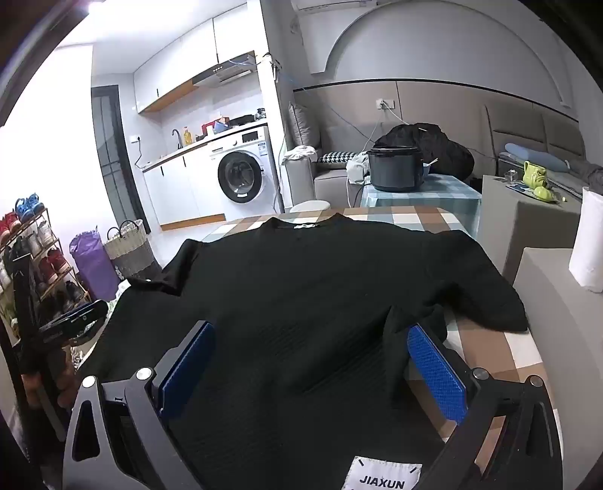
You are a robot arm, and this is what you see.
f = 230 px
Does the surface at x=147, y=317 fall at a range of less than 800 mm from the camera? Yes
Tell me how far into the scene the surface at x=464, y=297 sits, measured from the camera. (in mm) About 241 mm from the camera.
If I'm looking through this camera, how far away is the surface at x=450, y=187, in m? The depth is 1.062 m.
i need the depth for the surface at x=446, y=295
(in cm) Around 24.9 cm.
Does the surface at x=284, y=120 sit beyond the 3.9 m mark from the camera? No
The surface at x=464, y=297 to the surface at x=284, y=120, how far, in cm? That's roughly 203.3 cm.
